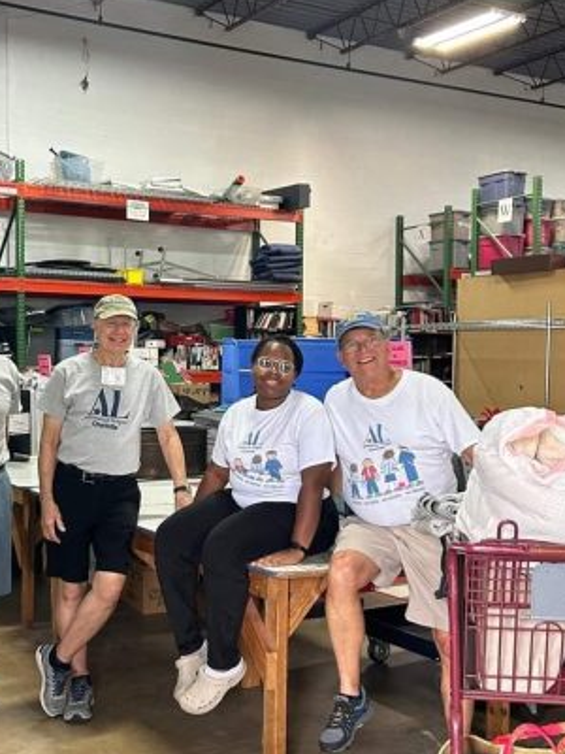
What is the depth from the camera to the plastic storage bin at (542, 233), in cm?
955.5
